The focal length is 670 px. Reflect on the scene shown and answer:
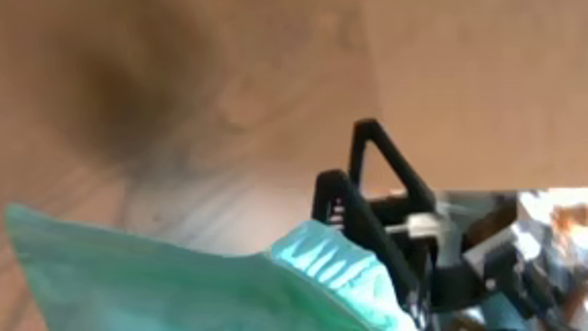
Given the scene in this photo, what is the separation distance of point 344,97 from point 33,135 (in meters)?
0.506

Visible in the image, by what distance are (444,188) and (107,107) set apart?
0.614 meters

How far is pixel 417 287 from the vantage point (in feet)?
1.270

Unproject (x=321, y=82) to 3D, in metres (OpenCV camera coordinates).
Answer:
(0.031, -0.095, 0.791)

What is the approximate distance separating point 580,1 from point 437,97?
0.206m

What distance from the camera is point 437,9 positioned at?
871mm

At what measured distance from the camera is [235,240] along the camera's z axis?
0.607 meters

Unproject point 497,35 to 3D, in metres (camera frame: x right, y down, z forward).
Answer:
(0.250, -0.159, 0.854)

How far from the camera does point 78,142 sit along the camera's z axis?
43.8cm

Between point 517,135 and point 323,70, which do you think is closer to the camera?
point 323,70

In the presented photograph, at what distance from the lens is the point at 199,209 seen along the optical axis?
21.98 inches

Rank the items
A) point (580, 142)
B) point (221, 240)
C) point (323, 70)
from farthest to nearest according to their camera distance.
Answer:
1. point (580, 142)
2. point (323, 70)
3. point (221, 240)

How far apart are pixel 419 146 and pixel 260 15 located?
1.238ft

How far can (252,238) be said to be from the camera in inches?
24.95

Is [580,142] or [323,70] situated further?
[580,142]

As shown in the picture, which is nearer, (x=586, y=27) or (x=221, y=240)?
(x=221, y=240)

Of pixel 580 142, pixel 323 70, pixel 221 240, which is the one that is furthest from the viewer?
pixel 580 142

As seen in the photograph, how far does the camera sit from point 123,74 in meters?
0.482

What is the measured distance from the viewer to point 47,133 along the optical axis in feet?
1.360

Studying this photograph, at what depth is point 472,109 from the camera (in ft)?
2.969

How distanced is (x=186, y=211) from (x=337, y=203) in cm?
19.8

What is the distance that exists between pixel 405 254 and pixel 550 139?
527 millimetres

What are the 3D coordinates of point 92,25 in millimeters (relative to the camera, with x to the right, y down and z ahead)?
(-138, -95, 457)
